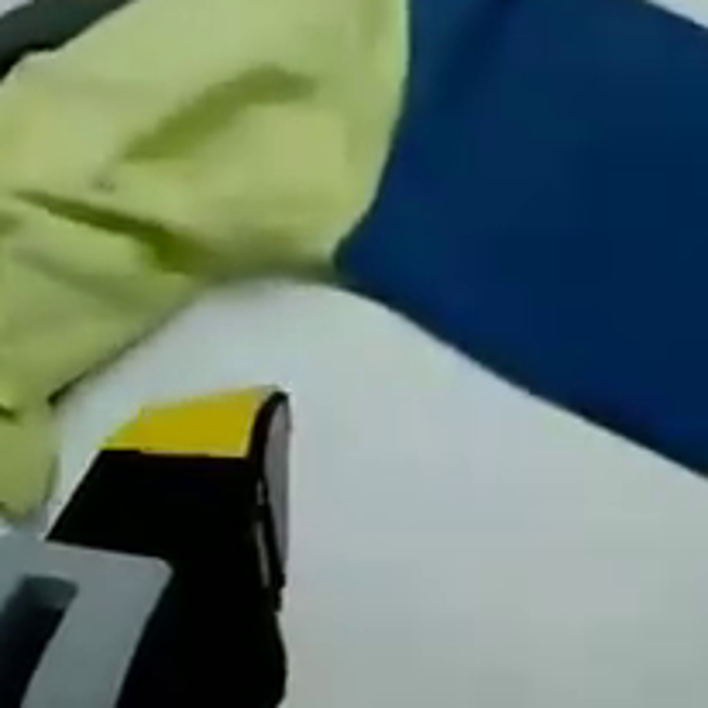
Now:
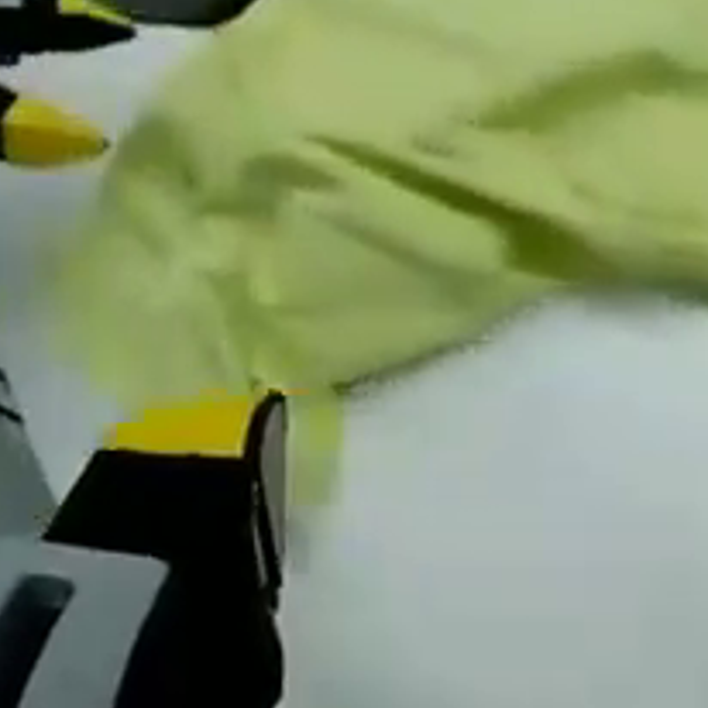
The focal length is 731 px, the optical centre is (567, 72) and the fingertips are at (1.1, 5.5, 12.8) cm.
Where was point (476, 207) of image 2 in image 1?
[123, 227]
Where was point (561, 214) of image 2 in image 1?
[178, 220]
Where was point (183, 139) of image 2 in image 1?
out of view
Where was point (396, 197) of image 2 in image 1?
[65, 230]
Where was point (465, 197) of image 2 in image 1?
[115, 220]
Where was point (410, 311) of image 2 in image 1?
[80, 323]
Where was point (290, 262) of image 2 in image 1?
[3, 300]
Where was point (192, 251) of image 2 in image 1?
out of view
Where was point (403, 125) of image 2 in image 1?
[91, 173]
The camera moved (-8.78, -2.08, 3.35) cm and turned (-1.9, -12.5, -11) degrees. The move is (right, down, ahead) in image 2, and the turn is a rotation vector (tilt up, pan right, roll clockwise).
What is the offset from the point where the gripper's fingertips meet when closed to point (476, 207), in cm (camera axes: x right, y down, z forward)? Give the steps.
Match in image 1: (123, 227)
Lens distortion: too large to triangulate
Depth ≈ 21.8 cm
Right of the camera = (x - centre x) × depth / focal length = (476 - 567) × 21.8 / 731 = -2.7 cm
Down from the camera = (y - centre y) × depth / focal length = (207 - 72) × 21.8 / 731 = 4.0 cm
From the fingertips = (right, down, depth) - fingertips = (-2.7, 4.0, 21.8) - (1.1, 5.5, 12.8) = (-3.8, -1.5, 9.0) cm
Between the fingers? no
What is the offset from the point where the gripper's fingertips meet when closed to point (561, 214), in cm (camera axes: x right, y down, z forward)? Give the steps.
Match in image 1: (178, 220)
Lens distortion: too large to triangulate
Depth ≈ 21.8 cm
Right of the camera = (x - centre x) × depth / focal length = (561 - 567) × 21.8 / 731 = -0.2 cm
Down from the camera = (y - centre y) × depth / focal length = (214 - 72) × 21.8 / 731 = 4.2 cm
From the fingertips = (right, down, depth) - fingertips = (-0.2, 4.2, 21.8) - (1.1, 5.5, 12.8) = (-1.3, -1.3, 9.0) cm
Between the fingers? no
